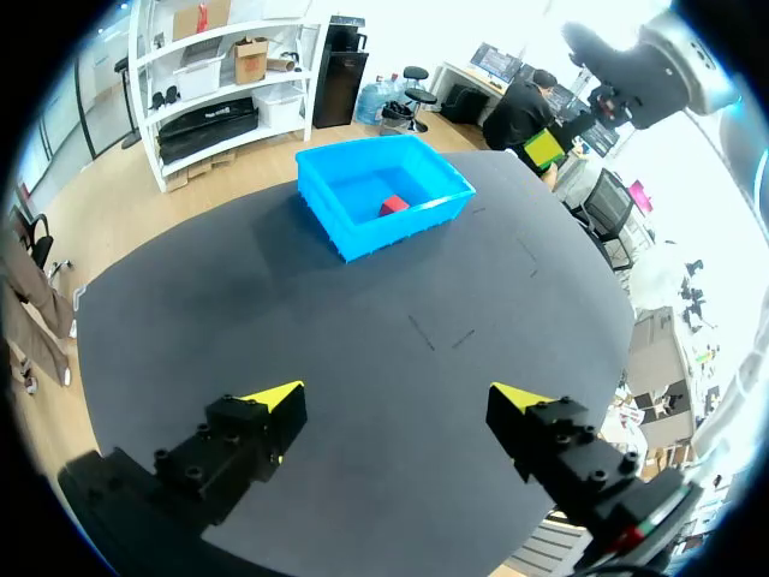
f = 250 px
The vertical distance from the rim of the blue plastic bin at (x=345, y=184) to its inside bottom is 6.7 cm.
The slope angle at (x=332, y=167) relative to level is 85°.
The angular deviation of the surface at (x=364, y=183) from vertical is 86°.
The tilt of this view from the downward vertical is 31°.
